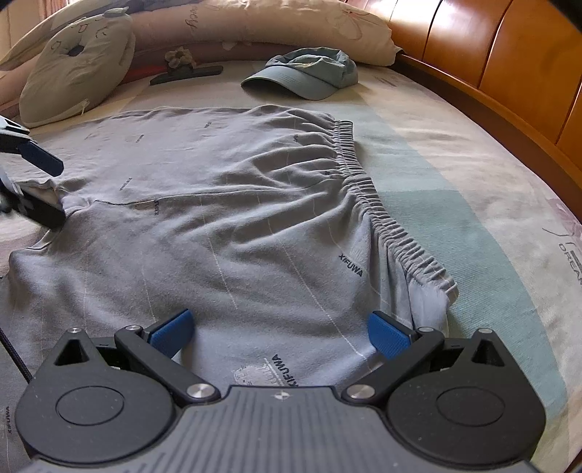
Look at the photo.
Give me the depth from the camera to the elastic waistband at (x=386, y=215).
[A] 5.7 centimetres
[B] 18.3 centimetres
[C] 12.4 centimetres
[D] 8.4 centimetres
B

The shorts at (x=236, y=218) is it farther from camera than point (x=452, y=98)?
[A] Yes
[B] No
B

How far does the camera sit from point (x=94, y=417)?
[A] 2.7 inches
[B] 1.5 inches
B

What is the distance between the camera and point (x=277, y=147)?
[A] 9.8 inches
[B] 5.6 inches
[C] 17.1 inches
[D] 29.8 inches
A

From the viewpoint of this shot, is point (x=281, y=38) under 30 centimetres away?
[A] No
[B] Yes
A

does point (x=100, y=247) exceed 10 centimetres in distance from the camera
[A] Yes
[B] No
A

